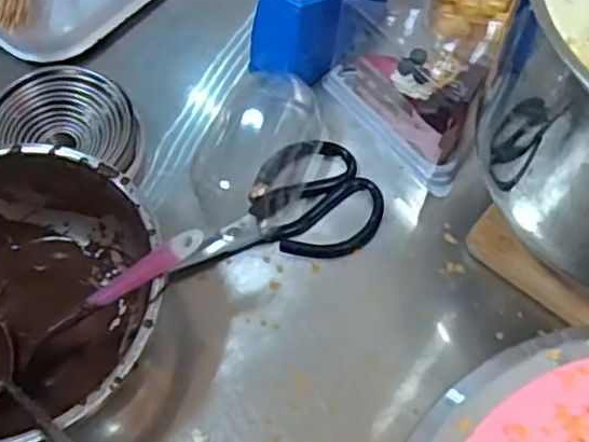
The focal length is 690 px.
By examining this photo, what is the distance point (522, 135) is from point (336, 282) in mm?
174

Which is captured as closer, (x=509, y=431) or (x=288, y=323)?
(x=509, y=431)

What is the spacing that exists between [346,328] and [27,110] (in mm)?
299

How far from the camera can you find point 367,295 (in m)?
0.520

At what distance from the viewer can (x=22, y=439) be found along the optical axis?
39.0 cm

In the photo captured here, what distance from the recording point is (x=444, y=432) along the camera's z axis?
347 mm

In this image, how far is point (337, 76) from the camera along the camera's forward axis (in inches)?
23.74

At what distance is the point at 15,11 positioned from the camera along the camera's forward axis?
1.839 ft

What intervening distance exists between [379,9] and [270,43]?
115 mm

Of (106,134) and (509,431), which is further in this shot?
(106,134)

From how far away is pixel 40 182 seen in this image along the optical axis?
50.9 centimetres

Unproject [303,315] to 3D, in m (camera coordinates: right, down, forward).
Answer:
(0.006, 0.068, 0.511)

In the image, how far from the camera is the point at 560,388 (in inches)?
14.04

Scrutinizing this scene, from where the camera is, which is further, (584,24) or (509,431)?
(584,24)

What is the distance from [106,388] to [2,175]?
0.638 feet

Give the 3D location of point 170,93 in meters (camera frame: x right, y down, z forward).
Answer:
(-0.133, -0.137, 0.720)

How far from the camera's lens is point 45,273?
523 millimetres

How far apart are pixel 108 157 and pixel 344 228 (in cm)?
19.6

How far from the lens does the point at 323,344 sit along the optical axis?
19.60 inches

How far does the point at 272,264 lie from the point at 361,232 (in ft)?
0.243

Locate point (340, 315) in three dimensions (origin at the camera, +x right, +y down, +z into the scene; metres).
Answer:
(0.032, 0.068, 0.510)
